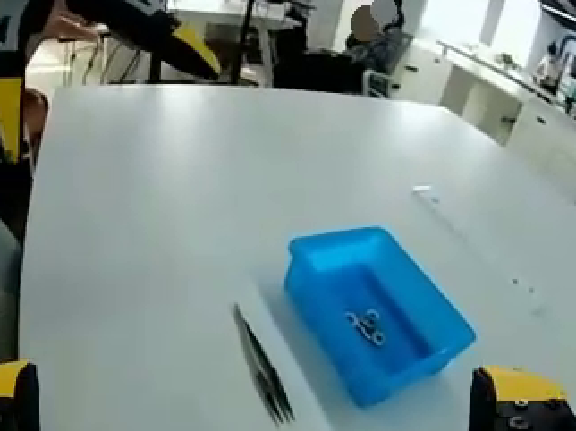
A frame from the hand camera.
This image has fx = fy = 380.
(1) Depth reading at the point at column 557, row 367? Reply in plain English.
Solution: Estimated at 34.9 cm.
(2) Say whether the point at column 142, row 99 sits closer to the lens than the point at column 176, row 363 does.
Solution: no
(3) How far from the camera would you say the point at column 22, row 304 is? Reply in plain English.
Solution: Somewhere near 26.7 cm.
(4) quick check: the point at column 559, row 315 or the point at column 476, row 387 closer to cam? Reply in plain English.
Solution: That's the point at column 476, row 387.
